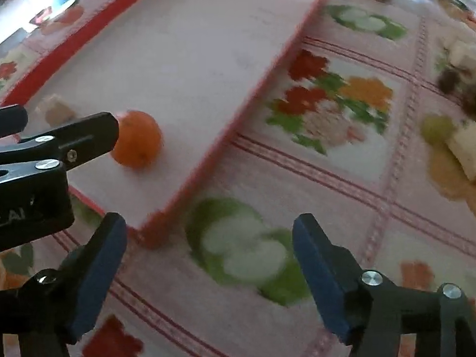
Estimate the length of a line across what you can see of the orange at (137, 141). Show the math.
Actual span: about 3.6 cm
Edges: (133, 168), (142, 112)
Span in the image = sqrt((142 - 133)^2 + (168 - 112)^2) = 57 px
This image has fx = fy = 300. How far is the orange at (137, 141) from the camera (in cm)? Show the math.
Distance = focal length * actual span / span in the image = 300 * 3.6 / 57 = 18.9 cm
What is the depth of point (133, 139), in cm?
17.7
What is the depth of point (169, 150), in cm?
20.1
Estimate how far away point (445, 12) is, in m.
0.249
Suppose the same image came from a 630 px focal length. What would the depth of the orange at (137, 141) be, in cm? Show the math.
Distance = focal length * actual span / span in the image = 630 * 3.6 / 57 = 39.8 cm
